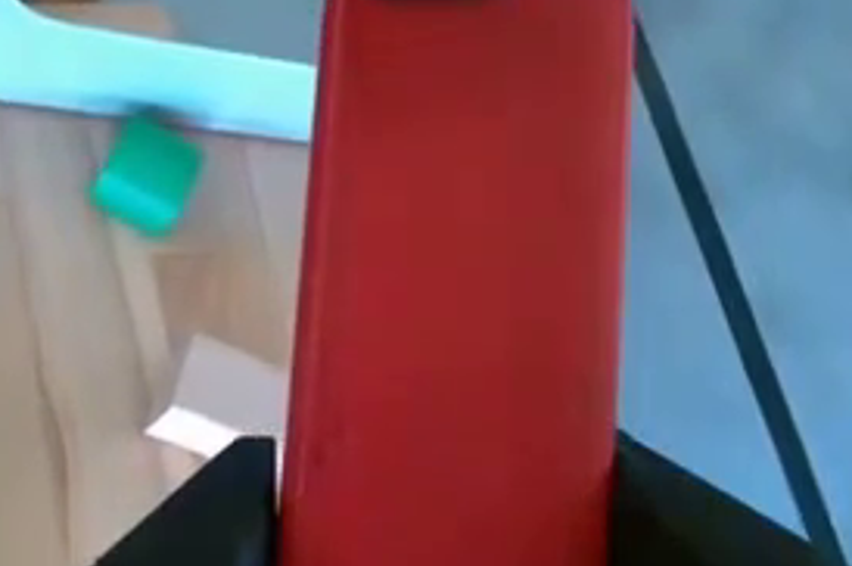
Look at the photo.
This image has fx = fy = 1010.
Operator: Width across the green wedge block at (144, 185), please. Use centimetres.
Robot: 3.2cm.
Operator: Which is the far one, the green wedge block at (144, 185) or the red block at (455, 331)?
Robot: The green wedge block.
